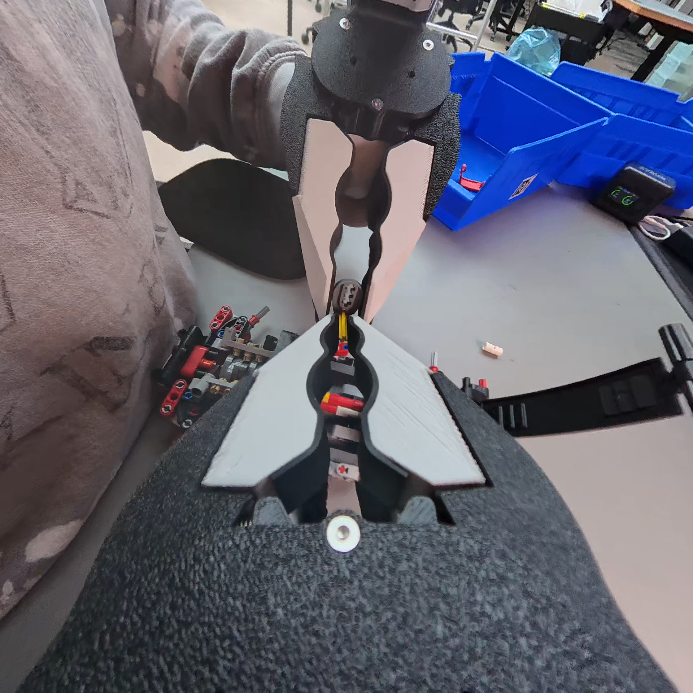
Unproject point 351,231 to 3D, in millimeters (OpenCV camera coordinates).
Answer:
(6, -132, 333)

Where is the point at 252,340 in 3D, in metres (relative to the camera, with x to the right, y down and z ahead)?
(-0.077, -0.005, 0.238)

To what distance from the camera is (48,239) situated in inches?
4.50

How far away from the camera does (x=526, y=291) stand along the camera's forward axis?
331 millimetres

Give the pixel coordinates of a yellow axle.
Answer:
(342, 326)

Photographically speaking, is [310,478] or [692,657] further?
[692,657]

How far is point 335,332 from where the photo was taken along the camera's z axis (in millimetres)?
125

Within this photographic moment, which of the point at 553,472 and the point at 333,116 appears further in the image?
the point at 553,472

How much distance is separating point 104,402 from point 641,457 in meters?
0.388

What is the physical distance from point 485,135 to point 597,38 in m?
2.265

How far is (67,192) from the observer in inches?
4.70

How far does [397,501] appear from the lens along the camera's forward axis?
0.236 ft

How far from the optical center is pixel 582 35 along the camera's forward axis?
1714 millimetres

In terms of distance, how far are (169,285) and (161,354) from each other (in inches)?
1.85

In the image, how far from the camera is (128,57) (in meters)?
0.244

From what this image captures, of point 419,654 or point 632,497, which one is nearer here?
point 419,654

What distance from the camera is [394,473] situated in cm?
6.8

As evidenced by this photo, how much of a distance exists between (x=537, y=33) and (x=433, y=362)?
260.1 cm
